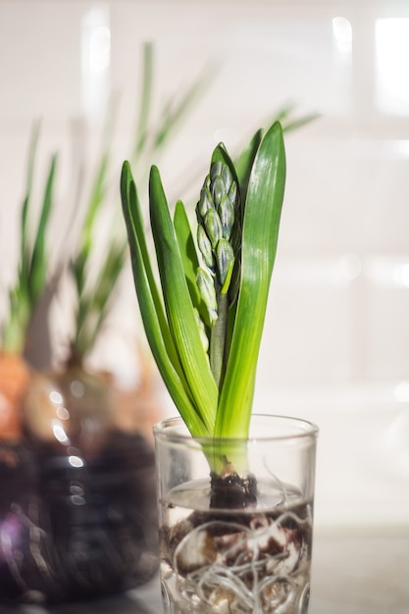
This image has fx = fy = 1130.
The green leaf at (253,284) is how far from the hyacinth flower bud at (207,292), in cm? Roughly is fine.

2 cm

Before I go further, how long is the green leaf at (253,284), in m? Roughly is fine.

0.14 m

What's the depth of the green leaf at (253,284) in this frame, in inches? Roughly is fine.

20 in

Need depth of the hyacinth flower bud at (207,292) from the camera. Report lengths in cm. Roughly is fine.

51 cm

